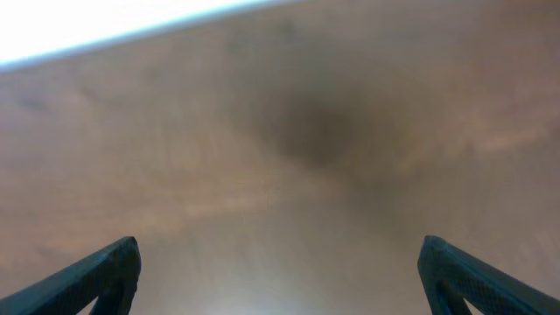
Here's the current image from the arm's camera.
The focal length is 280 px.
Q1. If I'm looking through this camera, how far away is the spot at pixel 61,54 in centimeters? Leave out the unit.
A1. 48

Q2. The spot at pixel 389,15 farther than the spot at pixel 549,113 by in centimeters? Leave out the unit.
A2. 9

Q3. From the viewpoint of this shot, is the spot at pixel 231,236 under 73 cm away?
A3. Yes

